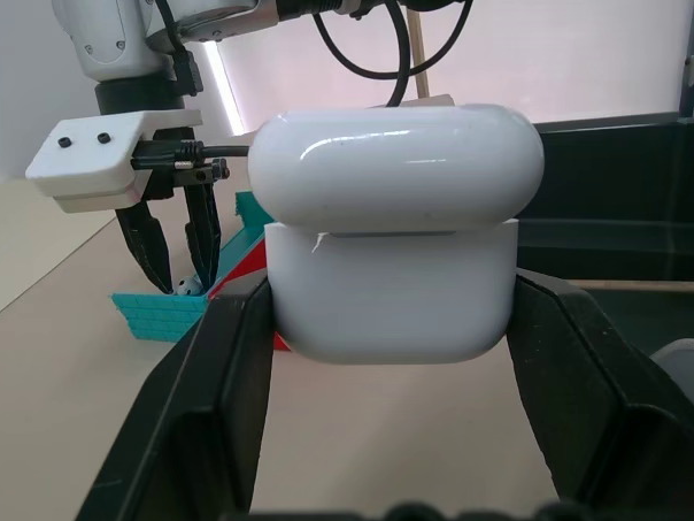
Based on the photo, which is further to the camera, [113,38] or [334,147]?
[113,38]

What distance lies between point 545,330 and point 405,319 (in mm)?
25

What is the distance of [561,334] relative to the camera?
0.237 feet

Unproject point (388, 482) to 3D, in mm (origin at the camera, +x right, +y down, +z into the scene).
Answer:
(15, 80, 162)

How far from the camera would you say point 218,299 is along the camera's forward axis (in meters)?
0.079

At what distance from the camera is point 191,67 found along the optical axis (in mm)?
261

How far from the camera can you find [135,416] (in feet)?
0.201

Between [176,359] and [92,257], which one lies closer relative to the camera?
[176,359]

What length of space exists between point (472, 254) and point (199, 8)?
8.87 inches

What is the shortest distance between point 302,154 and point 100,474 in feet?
0.168

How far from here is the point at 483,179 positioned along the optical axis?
0.069 m

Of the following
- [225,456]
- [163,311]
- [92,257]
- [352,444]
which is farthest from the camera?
[92,257]

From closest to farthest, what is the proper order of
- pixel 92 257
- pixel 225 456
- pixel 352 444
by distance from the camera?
1. pixel 225 456
2. pixel 352 444
3. pixel 92 257

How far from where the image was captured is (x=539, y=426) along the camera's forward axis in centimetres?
7.8

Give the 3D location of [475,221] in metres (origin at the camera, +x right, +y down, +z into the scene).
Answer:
(0.021, -0.006, 0.073)

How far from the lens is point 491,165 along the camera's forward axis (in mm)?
68

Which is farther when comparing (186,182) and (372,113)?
(186,182)

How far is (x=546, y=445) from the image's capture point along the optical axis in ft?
0.245

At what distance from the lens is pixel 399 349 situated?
0.087 meters

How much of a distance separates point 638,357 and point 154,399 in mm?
69

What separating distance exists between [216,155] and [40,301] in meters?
0.240

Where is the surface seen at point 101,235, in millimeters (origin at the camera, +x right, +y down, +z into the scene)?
(-257, -27, 470)
